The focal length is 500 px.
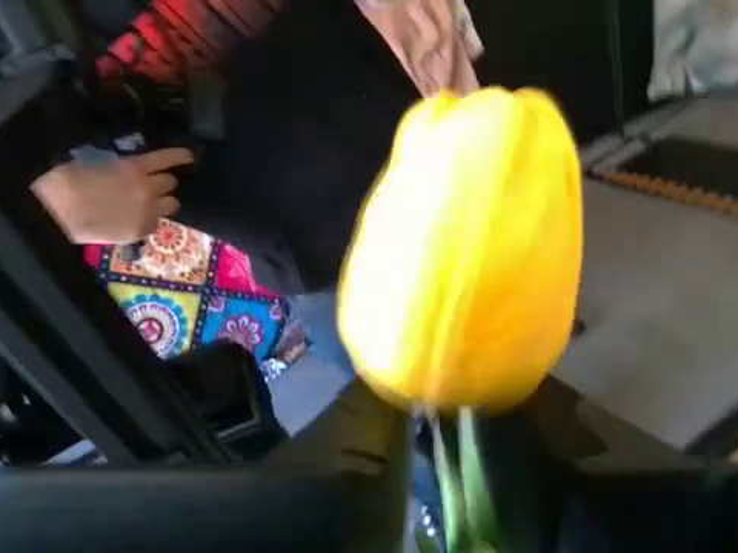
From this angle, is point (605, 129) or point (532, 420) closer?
point (532, 420)

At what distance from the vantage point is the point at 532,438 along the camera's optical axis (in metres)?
0.07

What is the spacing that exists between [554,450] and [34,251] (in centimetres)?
12.9

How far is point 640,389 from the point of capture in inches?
60.33

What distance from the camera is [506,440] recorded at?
0.254ft

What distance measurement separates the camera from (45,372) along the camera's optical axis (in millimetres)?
138

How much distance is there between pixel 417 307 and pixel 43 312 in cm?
10.9

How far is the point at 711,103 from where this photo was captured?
112.90 inches

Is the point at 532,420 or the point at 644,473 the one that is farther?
the point at 532,420

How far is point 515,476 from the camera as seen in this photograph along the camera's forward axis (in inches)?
2.98

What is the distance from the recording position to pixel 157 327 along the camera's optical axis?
5.469 feet

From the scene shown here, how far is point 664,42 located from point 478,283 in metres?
3.27

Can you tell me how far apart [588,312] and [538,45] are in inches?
57.79

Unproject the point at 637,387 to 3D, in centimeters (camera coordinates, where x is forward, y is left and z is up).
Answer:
(154.2, -85.1, -35.3)

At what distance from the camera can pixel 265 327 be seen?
1.90 m

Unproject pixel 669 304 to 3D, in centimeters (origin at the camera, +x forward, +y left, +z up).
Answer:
(176.7, -109.6, -10.4)

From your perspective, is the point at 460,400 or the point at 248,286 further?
the point at 248,286
